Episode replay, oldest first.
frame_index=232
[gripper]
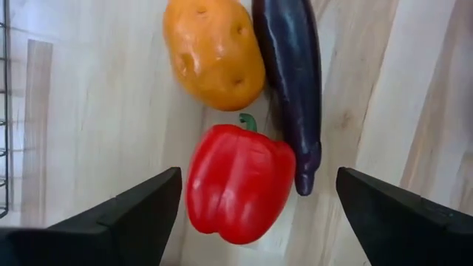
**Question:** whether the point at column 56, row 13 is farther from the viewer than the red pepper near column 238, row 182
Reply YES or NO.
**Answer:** YES

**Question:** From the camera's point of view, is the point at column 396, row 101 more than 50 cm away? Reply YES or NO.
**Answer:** NO

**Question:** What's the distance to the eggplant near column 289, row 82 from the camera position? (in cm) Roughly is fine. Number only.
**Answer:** 17

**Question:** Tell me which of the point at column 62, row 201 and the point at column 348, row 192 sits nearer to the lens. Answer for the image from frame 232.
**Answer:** point at column 348, row 192

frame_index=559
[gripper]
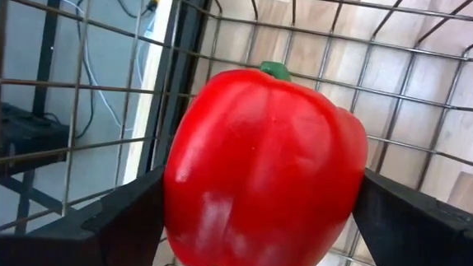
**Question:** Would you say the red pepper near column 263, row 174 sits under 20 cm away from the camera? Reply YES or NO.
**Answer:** YES

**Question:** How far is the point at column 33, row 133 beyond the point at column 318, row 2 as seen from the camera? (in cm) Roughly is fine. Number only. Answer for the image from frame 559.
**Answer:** 90

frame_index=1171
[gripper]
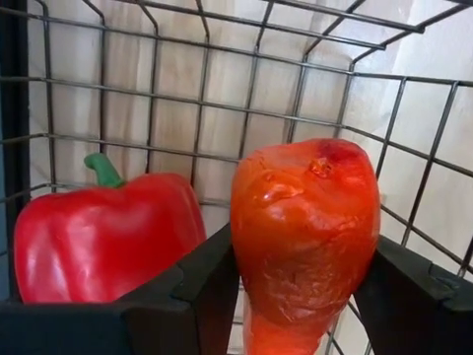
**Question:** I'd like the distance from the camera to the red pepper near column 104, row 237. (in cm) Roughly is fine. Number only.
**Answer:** 12

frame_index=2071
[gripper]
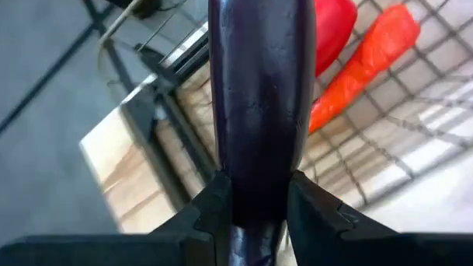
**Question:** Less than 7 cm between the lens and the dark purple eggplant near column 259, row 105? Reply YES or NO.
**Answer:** NO

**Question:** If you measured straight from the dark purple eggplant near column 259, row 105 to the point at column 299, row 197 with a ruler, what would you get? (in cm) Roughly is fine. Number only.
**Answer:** 3

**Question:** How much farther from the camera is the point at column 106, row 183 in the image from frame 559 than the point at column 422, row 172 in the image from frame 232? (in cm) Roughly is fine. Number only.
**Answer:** 105

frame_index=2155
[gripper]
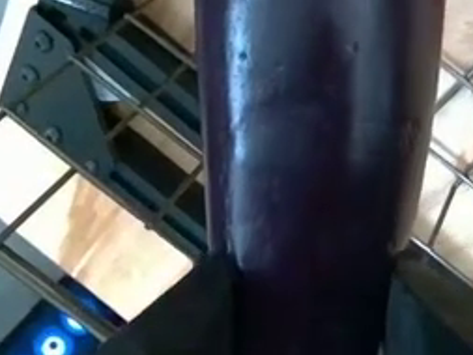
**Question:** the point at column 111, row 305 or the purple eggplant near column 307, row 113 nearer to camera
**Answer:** purple eggplant near column 307, row 113

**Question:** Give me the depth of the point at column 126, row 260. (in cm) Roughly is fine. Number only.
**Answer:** 34

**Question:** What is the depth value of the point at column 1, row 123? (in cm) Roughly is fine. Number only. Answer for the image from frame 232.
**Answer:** 22

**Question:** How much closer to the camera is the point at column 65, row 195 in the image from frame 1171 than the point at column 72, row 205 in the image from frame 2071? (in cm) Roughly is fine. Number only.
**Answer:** 152

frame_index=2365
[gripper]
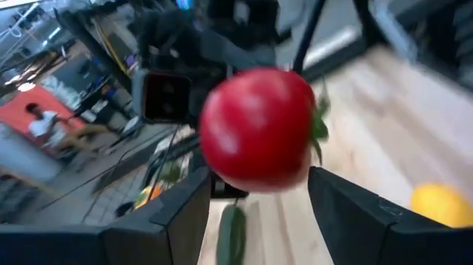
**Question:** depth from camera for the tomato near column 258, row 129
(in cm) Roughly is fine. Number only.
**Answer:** 11

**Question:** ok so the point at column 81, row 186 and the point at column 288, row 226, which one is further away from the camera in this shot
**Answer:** point at column 81, row 186

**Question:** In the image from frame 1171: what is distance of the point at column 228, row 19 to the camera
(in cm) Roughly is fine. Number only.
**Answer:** 14

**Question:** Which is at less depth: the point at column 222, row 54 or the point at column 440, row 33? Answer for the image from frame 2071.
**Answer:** point at column 222, row 54

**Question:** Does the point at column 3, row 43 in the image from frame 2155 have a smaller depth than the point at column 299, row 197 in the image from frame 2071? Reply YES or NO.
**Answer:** NO

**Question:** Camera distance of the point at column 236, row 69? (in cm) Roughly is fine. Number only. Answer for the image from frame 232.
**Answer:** 16

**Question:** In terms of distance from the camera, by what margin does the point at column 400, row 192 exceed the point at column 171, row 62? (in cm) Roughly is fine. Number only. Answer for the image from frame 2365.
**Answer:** 5

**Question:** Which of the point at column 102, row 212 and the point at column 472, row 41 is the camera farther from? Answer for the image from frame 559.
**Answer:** point at column 472, row 41

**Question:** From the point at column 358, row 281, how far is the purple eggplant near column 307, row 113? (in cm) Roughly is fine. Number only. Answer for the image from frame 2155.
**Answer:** 3

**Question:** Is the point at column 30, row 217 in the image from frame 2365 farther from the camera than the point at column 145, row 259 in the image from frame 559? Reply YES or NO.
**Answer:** YES

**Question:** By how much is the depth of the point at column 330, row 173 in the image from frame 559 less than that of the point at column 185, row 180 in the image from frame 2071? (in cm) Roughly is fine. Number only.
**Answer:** 24

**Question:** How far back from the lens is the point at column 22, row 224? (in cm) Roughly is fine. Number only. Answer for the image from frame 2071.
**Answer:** 185

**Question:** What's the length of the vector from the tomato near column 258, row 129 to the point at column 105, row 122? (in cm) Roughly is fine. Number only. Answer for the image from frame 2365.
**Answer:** 486

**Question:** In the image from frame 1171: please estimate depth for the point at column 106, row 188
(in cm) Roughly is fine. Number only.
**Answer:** 14

